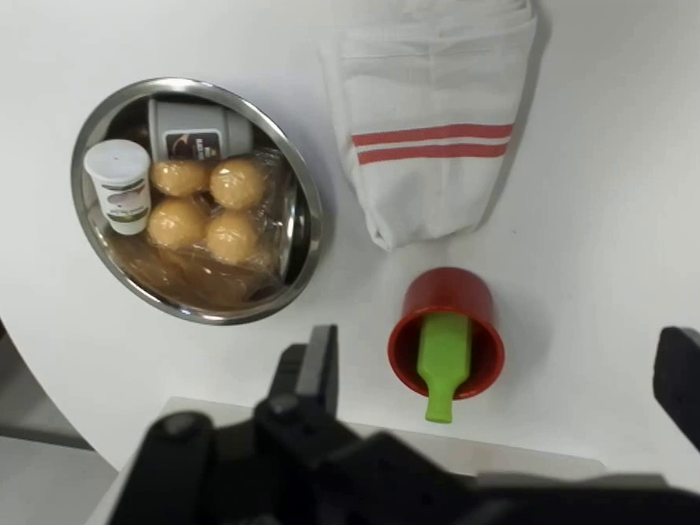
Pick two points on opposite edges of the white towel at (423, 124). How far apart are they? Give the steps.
Real size ≈ 13.2 cm
Opposite edges: (333, 124), (512, 124)
Size in pixels = 512 - 333 = 179 px
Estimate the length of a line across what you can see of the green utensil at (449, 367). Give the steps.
Real size ≈ 4.0 cm
Opposite edges: (417, 366), (469, 368)
Size in pixels = √((469 - 417)² + (368 - 366)²) = 52 px
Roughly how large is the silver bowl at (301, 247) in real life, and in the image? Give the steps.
Real size ≈ 19.8 cm
Opposite edges: (100, 105), (294, 299)
Size in pixels = √((294 - 100)² + (299 - 105)²) = 274 px
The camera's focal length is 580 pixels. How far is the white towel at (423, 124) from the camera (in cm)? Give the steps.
Distance from the camera = focal length × real size / size in pixels = 580 × 13.2 / 179 = 42.8 cm
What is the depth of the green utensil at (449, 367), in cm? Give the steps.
Distance from the camera = focal length × real size / size in pixels = 580 × 4.0 / 52 = 44.6 cm
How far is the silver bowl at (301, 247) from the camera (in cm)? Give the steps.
Distance from the camera = focal length × real size / size in pixels = 580 × 19.8 / 274 = 41.9 cm
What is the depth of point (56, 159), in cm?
50.9
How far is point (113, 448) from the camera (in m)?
0.70
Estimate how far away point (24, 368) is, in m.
1.08
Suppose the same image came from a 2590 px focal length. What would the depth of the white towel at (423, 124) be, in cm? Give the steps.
Distance from the camera = focal length × real size / size in pixels = 2590 × 13.2 / 179 = 191.0 cm
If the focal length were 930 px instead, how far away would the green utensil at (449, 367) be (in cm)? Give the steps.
Distance from the camera = focal length × real size / size in pixels = 930 × 4.0 / 52 = 71.5 cm
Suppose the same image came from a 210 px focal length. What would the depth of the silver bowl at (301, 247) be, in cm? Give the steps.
Distance from the camera = focal length × real size / size in pixels = 210 × 19.8 / 274 = 15.2 cm
